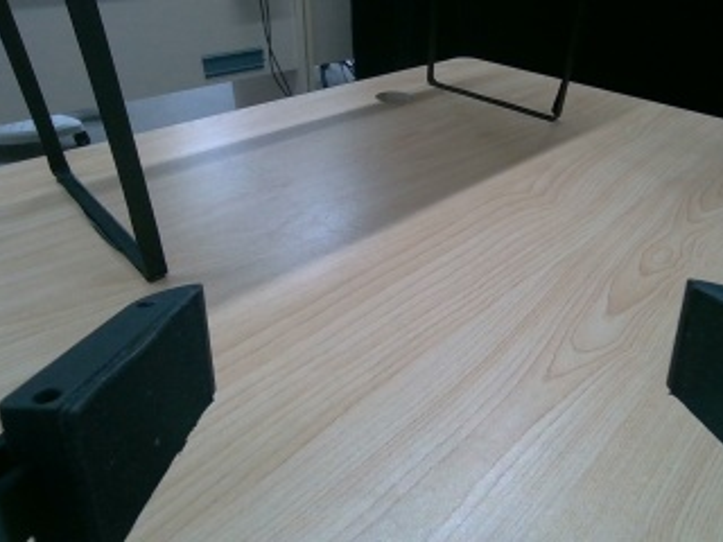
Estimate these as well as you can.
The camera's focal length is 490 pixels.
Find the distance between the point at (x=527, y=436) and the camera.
24.7 cm.

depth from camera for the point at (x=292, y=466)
23.7 cm.

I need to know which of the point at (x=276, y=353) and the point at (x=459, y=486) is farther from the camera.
The point at (x=276, y=353).

